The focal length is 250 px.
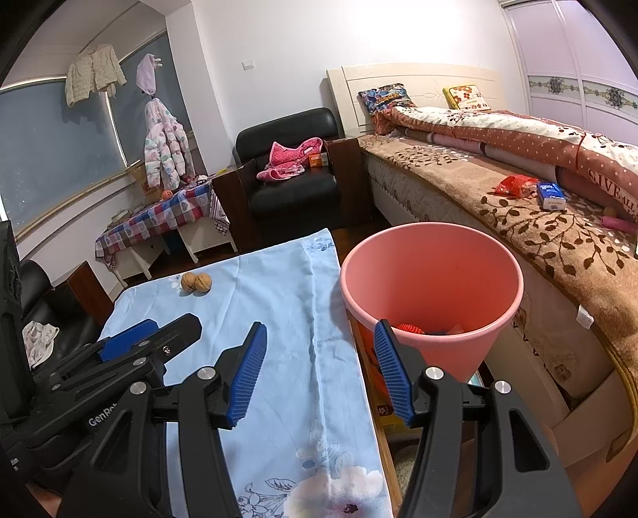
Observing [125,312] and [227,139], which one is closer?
[125,312]

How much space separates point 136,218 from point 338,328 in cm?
185.2

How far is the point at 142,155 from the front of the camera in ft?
6.054

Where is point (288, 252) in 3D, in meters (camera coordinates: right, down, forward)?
(-0.055, -0.018, 0.425)

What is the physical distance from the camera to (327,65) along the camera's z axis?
1.559 m

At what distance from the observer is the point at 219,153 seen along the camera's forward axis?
6.012ft

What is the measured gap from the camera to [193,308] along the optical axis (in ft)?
1.228

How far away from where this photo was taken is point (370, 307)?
1.143 ft

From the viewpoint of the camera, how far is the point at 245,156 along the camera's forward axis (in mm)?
1761

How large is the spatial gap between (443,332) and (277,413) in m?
0.337

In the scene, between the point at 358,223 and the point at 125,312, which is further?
the point at 358,223

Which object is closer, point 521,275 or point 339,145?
point 521,275

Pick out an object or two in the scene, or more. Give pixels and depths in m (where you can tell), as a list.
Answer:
- red wrapper (515,185): 0.373 m
- bed (559,247)
- blue tissue pack (550,195)
- pink bin (431,247): 0.356 m

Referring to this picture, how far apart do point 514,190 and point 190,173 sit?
6.692ft

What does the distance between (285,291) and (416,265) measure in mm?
208

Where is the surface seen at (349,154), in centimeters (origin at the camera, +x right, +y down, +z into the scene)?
(16.7, -62.7, 132.5)

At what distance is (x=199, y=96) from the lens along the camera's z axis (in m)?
1.532

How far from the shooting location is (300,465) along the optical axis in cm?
14.6
